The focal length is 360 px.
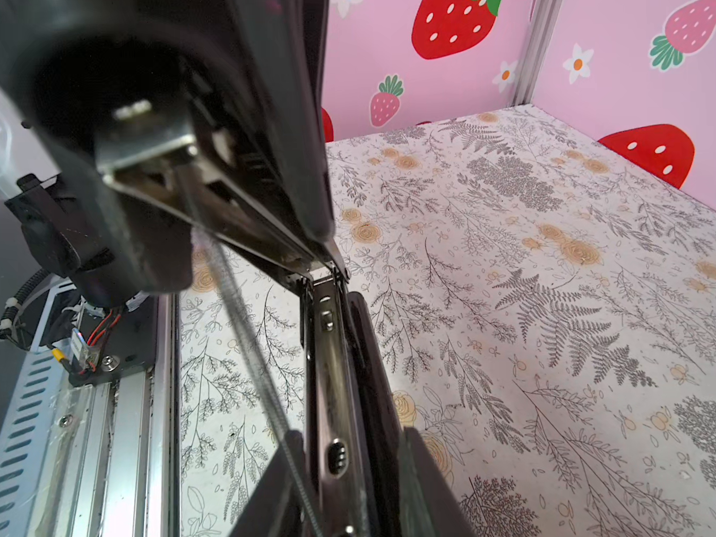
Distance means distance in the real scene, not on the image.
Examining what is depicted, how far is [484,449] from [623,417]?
126 mm

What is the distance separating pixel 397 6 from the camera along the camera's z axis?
588 millimetres

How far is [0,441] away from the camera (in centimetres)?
29.3

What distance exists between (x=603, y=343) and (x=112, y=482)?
1.462 feet

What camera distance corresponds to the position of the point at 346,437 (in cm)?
9.2

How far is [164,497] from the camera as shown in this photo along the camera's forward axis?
0.273m

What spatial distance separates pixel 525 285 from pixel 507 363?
106mm

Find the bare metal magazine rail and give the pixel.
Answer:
[332, 369]

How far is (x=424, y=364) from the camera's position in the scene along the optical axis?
0.344 meters

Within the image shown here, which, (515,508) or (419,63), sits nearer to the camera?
(515,508)

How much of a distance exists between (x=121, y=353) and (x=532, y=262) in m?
0.453

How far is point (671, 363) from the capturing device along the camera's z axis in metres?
0.346

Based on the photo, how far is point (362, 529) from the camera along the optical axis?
0.256ft

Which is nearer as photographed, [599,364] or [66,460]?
[66,460]

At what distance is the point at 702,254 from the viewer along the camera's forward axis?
44.3 centimetres

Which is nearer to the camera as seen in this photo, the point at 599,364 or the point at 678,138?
the point at 599,364

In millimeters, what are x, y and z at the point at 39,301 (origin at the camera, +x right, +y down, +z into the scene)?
(-344, 32, 380)

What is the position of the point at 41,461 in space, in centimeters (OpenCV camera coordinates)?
(-24.9, 14.2, 28.4)

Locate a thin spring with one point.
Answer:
[244,335]
